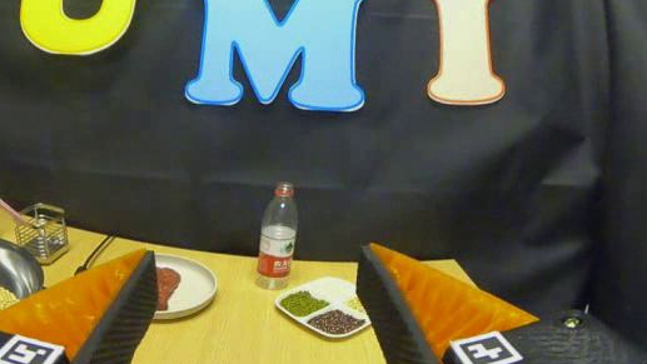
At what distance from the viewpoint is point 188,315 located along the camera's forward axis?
58.4 cm

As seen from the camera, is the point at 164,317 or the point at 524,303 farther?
the point at 524,303

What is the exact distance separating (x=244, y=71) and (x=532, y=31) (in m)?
0.62

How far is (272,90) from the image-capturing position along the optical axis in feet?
2.38

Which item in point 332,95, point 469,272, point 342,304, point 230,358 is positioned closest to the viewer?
point 230,358

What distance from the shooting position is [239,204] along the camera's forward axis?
77.9 centimetres

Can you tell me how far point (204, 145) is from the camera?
741 millimetres

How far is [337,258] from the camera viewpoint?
2.686 ft

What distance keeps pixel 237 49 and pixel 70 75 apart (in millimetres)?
358

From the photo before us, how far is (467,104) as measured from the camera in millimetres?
753

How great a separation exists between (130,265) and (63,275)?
1.956 ft

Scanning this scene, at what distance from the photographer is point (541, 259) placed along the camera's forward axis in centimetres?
78.0

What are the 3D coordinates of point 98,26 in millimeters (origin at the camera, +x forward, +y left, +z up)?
(640, 443, 332)

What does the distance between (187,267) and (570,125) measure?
799 mm

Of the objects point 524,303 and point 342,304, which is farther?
point 524,303

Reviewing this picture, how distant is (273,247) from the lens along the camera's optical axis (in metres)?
0.68

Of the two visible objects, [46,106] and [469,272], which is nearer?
[46,106]

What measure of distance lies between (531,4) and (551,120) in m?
0.28

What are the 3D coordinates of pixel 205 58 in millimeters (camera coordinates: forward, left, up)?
(697, 221, 262)

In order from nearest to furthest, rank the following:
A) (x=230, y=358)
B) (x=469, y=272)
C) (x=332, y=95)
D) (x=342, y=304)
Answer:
(x=230, y=358)
(x=342, y=304)
(x=332, y=95)
(x=469, y=272)

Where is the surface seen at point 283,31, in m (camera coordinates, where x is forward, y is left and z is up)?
(0.703, 0.071, 0.320)

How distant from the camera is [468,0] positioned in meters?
0.71

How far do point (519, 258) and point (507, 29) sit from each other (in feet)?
1.80
